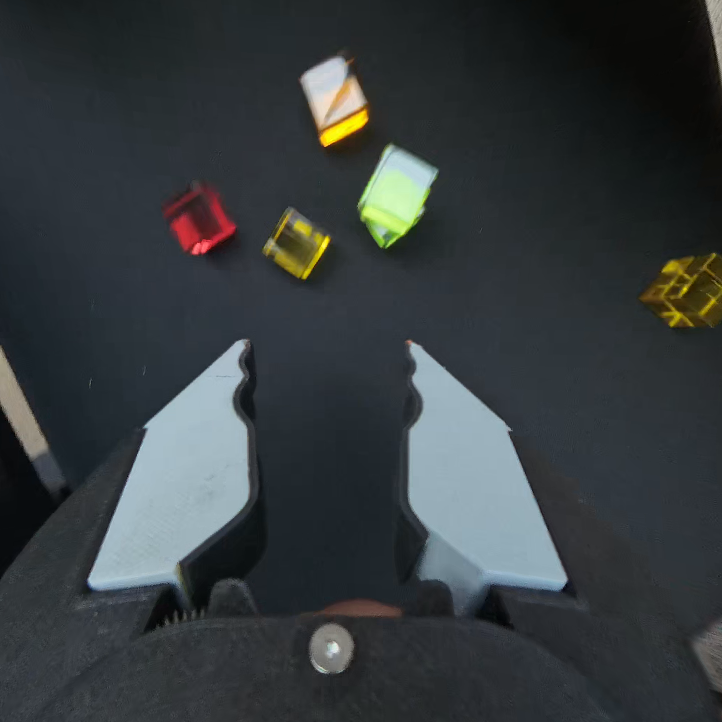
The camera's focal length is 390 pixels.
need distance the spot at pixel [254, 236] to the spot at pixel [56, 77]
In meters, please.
0.129 m
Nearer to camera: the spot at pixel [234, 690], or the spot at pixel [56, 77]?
the spot at pixel [234, 690]
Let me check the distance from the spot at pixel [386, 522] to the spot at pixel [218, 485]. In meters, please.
0.191 m
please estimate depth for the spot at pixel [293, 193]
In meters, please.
0.215 m
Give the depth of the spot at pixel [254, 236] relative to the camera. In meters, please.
0.219 m
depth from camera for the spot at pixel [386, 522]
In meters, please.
0.243 m
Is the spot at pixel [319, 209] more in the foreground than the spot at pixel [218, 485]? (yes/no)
no
